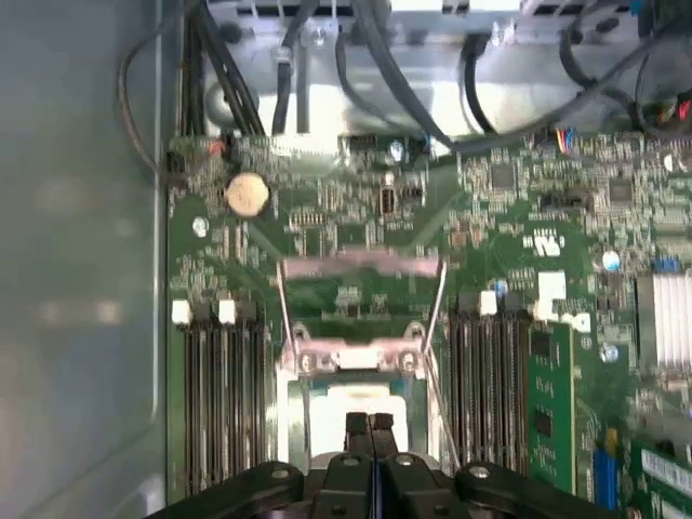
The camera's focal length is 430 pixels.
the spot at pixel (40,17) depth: 12 cm
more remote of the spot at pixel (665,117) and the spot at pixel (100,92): the spot at pixel (665,117)
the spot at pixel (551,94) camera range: 22 cm
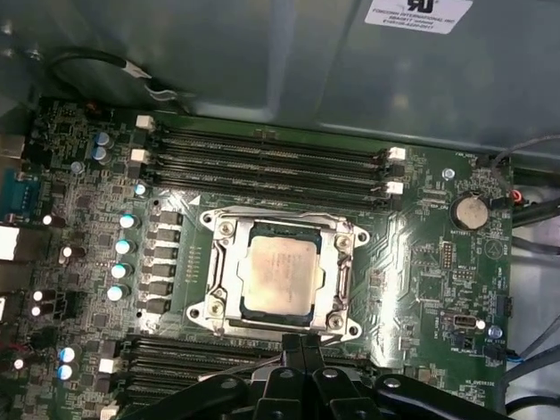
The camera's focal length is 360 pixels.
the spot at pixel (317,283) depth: 20 cm
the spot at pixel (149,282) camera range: 20 cm
